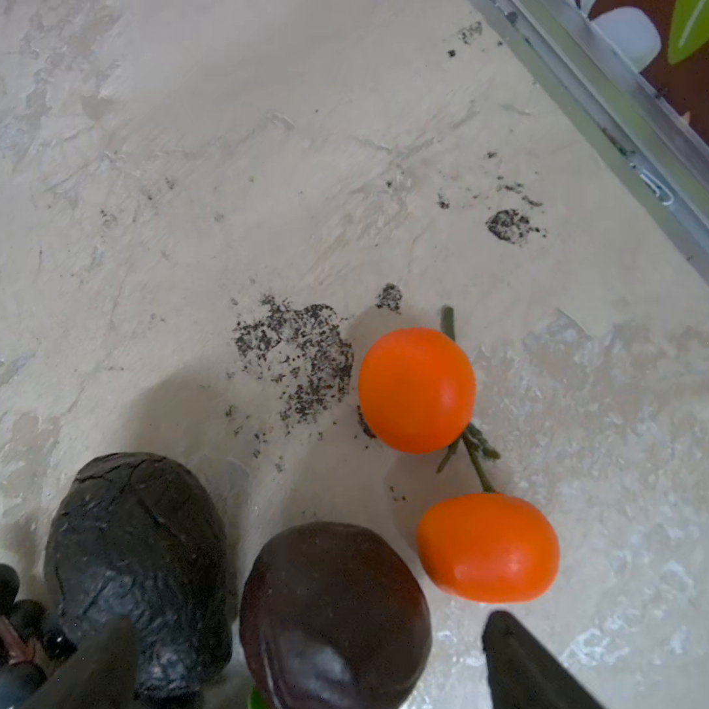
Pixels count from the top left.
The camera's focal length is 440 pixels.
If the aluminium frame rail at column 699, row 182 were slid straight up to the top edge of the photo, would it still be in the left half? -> no
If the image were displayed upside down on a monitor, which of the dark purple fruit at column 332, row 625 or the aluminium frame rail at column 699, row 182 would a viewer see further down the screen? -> the aluminium frame rail
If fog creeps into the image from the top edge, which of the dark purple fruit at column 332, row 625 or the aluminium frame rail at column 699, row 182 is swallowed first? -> the aluminium frame rail
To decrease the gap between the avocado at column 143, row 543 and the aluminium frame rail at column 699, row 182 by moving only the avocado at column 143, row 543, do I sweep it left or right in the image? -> right
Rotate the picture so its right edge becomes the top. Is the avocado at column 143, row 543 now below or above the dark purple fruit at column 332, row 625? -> below
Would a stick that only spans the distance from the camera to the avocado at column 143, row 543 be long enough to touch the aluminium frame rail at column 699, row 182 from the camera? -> no
